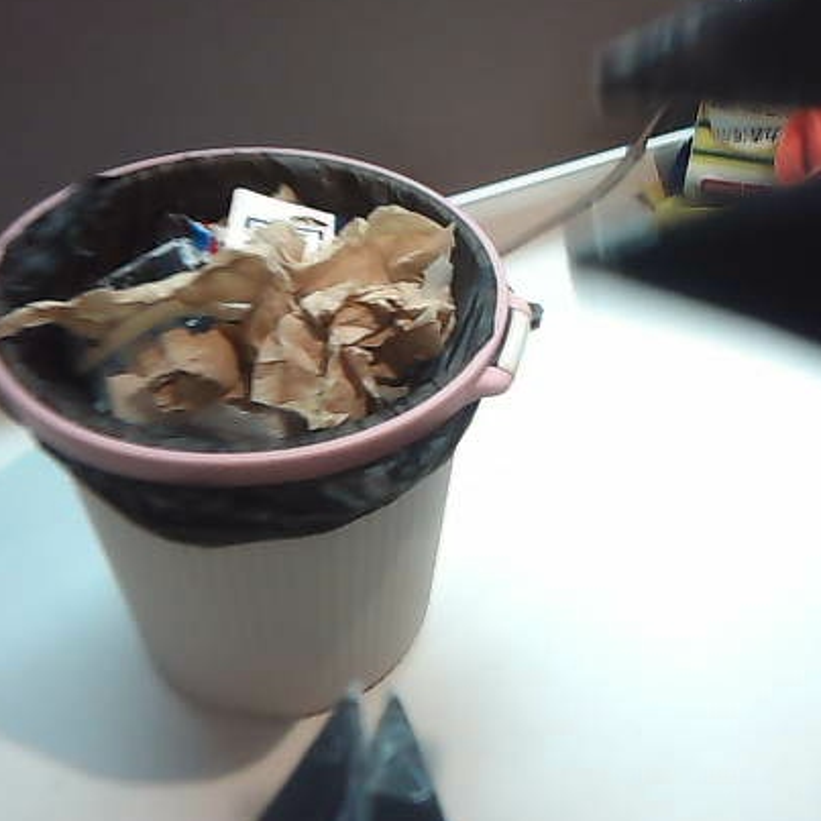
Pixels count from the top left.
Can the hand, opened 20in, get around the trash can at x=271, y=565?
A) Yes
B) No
A) Yes

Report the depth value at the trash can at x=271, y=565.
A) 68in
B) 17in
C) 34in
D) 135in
B) 17in

